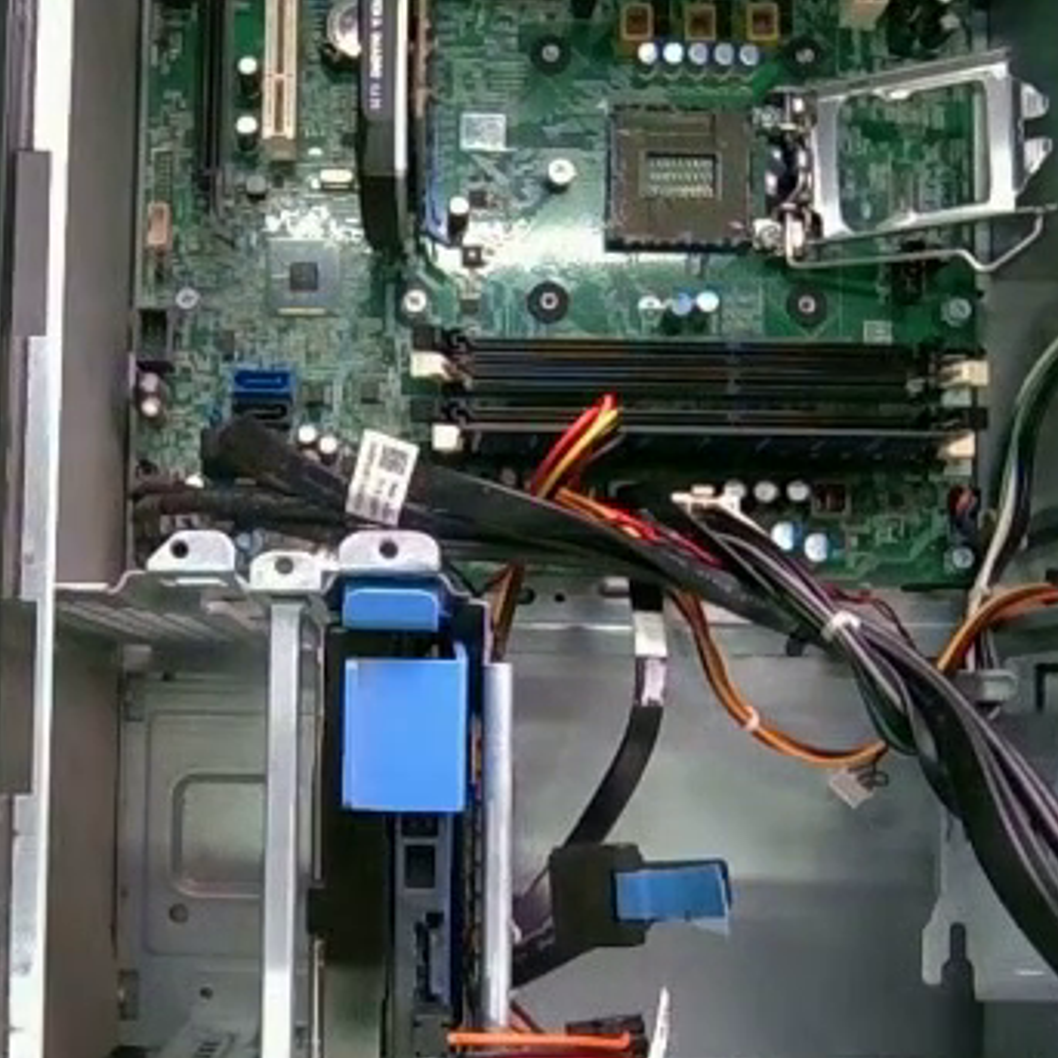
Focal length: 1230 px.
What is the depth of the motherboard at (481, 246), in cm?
34.5
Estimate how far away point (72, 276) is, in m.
0.298
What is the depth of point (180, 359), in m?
0.353
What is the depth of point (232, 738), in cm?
36.1
